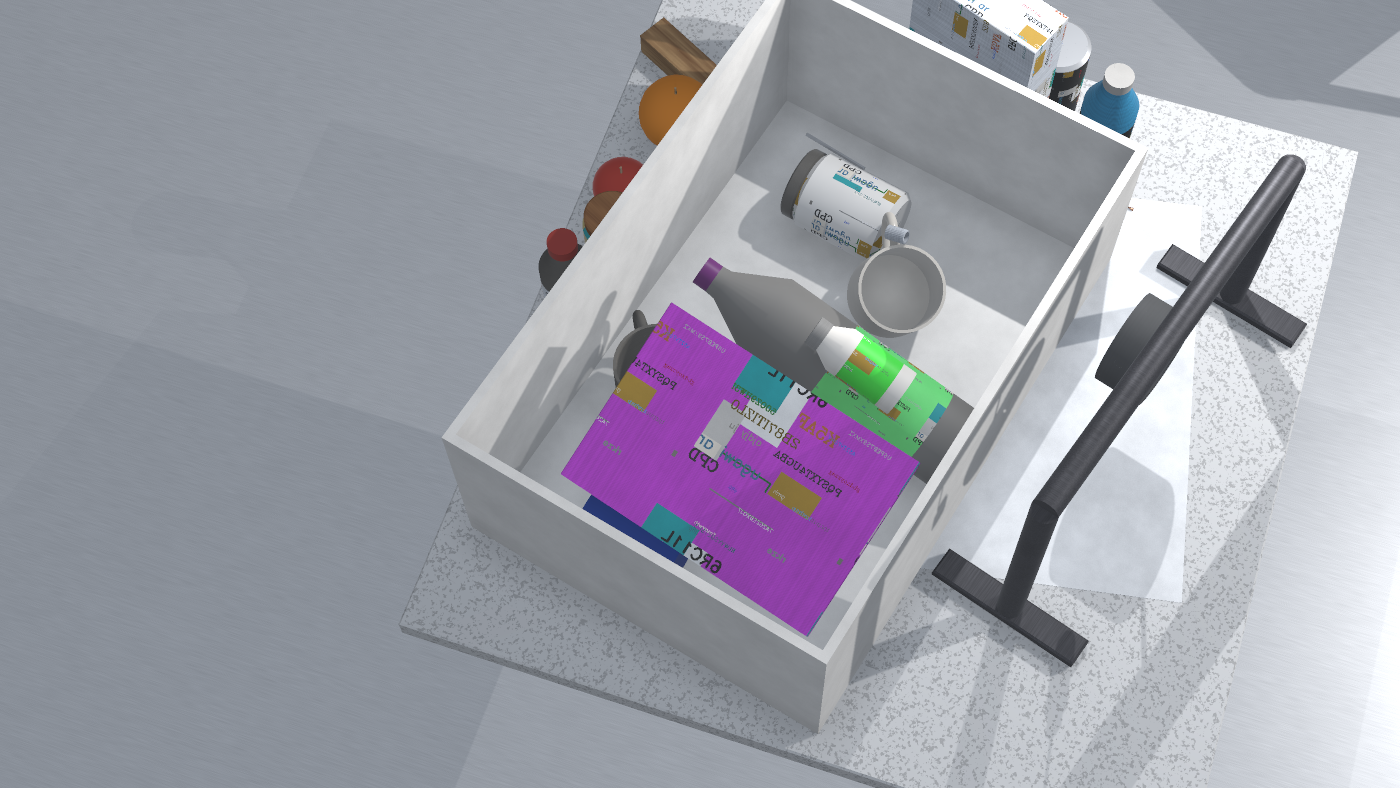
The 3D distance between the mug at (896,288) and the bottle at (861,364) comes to 0.20 metres.
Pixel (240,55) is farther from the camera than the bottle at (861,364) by 1.12 metres.
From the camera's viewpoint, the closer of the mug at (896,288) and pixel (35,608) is the mug at (896,288).
